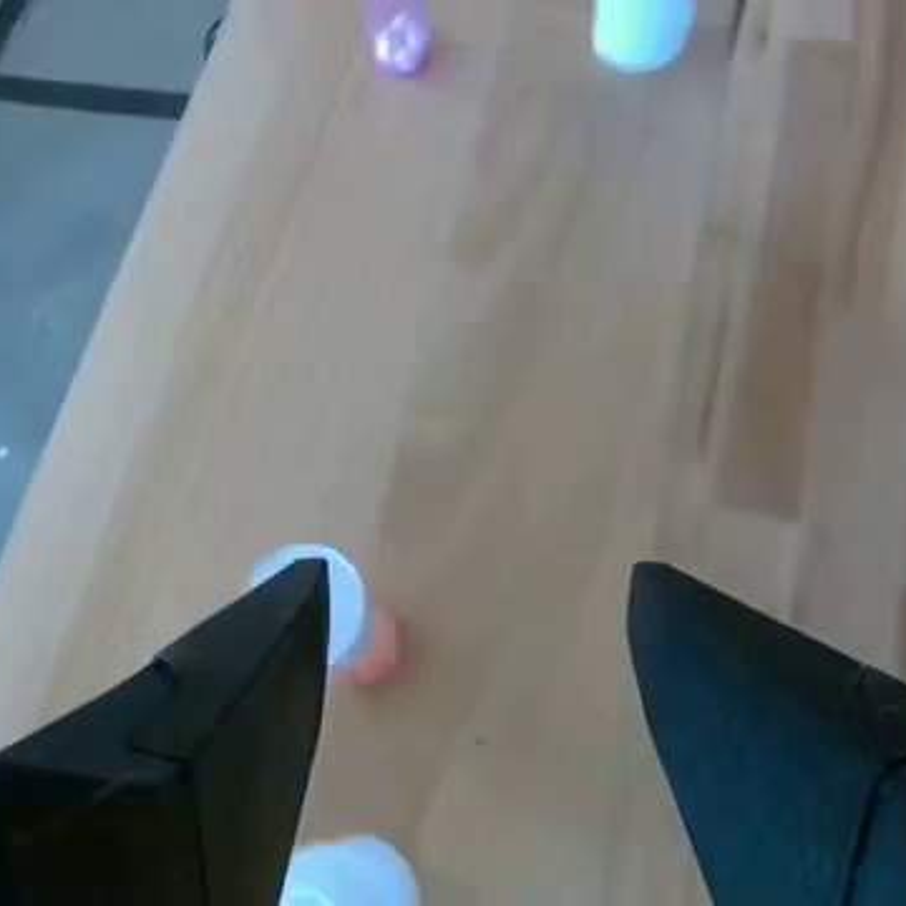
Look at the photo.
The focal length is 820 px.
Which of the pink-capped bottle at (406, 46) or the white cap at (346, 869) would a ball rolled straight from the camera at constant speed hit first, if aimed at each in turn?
the white cap
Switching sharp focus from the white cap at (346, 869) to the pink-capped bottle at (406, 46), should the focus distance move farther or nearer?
farther
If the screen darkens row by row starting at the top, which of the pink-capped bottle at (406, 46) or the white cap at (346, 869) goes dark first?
the pink-capped bottle
